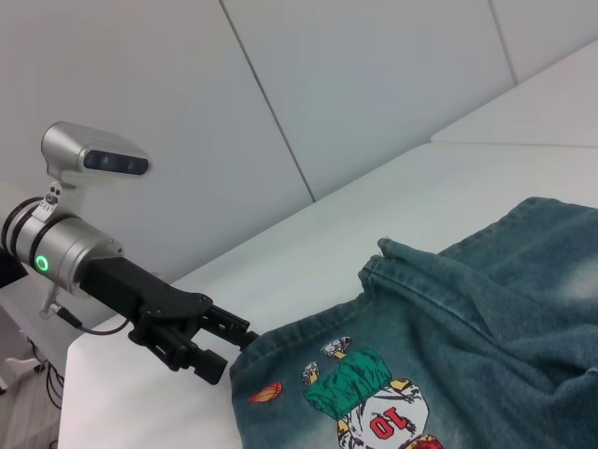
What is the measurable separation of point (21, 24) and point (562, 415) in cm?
70.8

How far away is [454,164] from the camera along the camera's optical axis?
2.418 feet

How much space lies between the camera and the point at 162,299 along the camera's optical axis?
447mm

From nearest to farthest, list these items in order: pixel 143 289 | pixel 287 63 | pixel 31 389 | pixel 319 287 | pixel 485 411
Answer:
pixel 485 411, pixel 143 289, pixel 319 287, pixel 287 63, pixel 31 389

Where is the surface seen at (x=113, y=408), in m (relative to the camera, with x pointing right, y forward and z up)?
(-0.180, 0.539, -0.172)

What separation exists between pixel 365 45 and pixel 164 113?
0.309 metres

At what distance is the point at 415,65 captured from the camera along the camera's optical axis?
2.858 ft

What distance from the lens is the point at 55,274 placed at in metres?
0.460

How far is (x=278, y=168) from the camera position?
2.765 ft

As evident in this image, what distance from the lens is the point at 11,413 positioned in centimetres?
213.9

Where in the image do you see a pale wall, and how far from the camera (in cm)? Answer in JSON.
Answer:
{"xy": [355, 84], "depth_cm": 84.8}

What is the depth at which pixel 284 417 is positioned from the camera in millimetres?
404

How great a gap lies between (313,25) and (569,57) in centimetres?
44.8

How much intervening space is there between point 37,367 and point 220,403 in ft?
7.604

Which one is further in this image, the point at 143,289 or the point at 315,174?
the point at 315,174

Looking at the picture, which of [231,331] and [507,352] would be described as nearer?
[507,352]

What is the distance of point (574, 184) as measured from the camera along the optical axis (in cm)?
53.5

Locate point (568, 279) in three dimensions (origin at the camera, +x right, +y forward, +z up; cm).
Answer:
(18.2, 39.3, -3.7)
